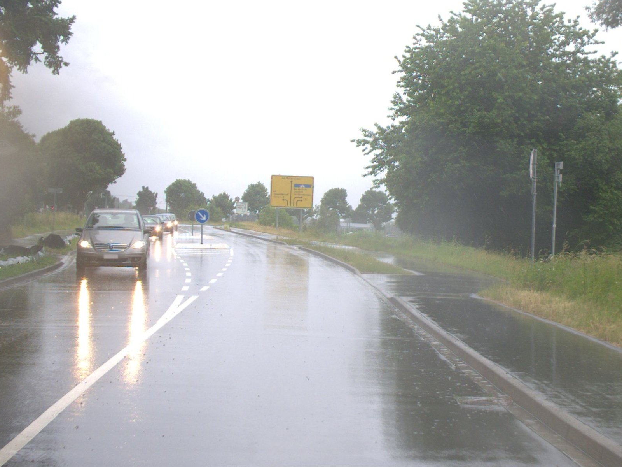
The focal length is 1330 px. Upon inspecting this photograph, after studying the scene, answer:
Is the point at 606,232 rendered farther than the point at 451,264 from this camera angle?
Yes

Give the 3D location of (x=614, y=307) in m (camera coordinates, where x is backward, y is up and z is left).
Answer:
(-20.92, -1.15, -4.78)

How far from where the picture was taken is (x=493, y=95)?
215 feet

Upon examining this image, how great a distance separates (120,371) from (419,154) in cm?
5503

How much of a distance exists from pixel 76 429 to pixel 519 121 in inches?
2221

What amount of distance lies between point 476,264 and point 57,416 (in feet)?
119

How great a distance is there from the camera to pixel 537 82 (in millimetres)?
64741

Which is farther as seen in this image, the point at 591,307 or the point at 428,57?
the point at 428,57

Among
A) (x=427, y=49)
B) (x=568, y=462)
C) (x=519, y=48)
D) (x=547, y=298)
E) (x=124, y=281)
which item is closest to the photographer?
(x=568, y=462)

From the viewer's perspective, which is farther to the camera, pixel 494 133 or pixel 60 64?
pixel 494 133

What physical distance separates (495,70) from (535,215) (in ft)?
29.0

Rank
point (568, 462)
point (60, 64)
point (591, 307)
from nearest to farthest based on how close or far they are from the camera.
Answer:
point (568, 462)
point (591, 307)
point (60, 64)

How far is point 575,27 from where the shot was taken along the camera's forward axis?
68.4m

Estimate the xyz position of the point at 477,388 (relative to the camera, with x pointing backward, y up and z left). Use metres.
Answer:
(-12.52, -1.45, -1.57)

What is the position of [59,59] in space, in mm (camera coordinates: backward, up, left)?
(-38510, 4987, 7258)

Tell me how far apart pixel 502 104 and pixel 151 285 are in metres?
35.5

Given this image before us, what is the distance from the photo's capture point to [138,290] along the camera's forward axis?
112ft

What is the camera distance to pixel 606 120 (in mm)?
64504

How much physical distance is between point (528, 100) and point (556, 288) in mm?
42621

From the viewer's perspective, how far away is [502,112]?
63.9 m

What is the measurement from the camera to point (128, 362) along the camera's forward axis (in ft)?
44.1

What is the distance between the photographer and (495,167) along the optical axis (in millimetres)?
64275

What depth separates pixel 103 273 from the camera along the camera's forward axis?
34.2 meters
